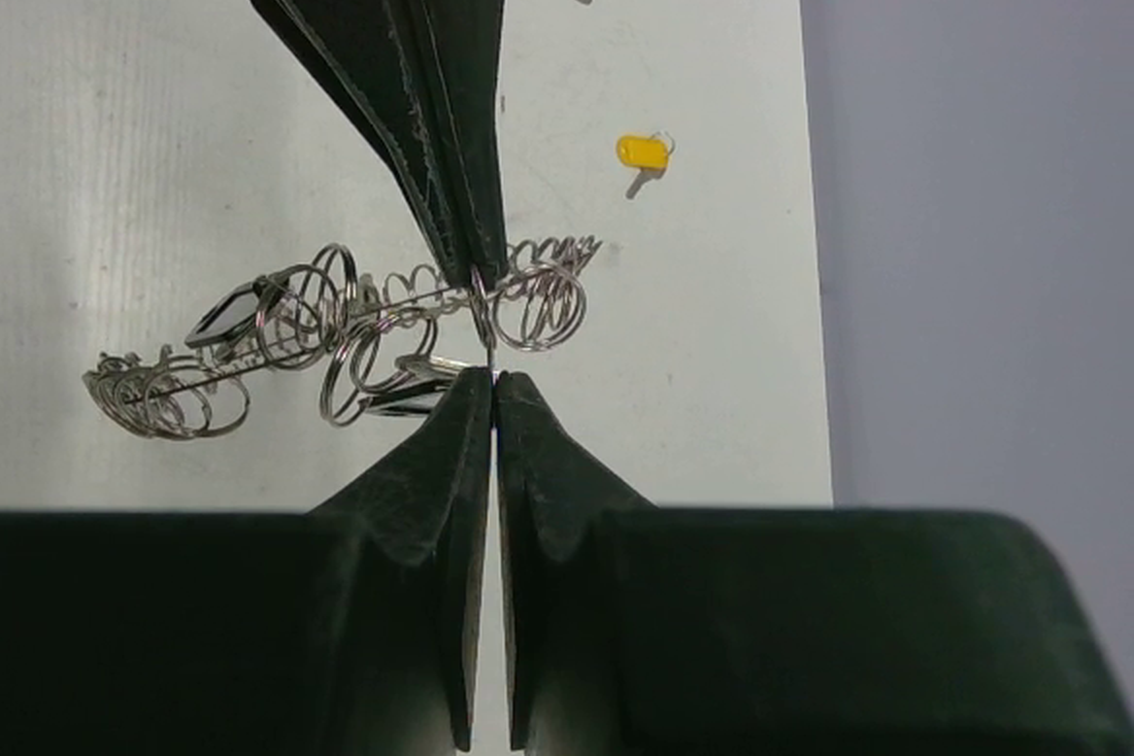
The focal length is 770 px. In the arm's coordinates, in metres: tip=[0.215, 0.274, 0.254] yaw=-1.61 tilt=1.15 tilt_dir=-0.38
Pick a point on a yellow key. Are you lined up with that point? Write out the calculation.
Yellow key: at (635, 150)
Spot straight below the gripper: (167, 405)
Gap right in the picture ~ 0.311 m
Gap up in the picture ~ 0.191 m
Picture right, in the arm's axes = (cos(yaw), sin(yaw)) = (cos(-1.61), sin(-1.61)) = (-0.039, -0.999)
Picture up, in the arm's axes = (-sin(yaw), cos(yaw)) = (0.999, -0.039)
Move = gap right * picture right + gap up * picture up = 0.311 * (-0.039, -0.999) + 0.191 * (0.999, -0.039) = (0.179, -0.318) m
Goal = tip + move = (0.215, 0.274) + (0.179, -0.318) = (0.394, -0.044) m
Distance to move = sqrt(0.179**2 + (-0.318)**2) = 0.365 m
Lined up (within 0.02 m)? 0.365 >= 0.02, so no
